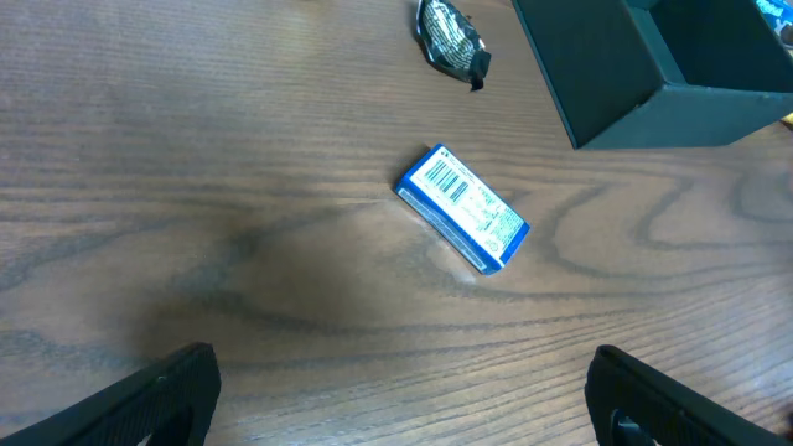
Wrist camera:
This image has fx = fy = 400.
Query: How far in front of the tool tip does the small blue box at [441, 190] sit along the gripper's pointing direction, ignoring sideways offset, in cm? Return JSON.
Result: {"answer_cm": 14}
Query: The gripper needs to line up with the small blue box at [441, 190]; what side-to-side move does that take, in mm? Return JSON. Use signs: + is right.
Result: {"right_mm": 24}
